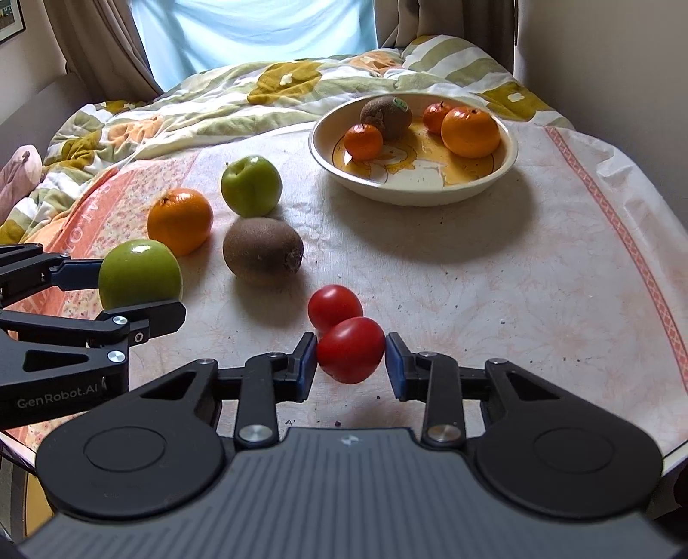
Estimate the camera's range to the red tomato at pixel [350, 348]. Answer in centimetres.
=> 13.1 cm
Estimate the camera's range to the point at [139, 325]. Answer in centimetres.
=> 12.2 cm
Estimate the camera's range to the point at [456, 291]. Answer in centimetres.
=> 20.6 cm
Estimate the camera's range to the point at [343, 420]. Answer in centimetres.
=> 16.2 cm
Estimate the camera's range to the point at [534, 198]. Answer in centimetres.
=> 25.5 cm
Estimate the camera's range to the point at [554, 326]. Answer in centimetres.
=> 17.8 cm
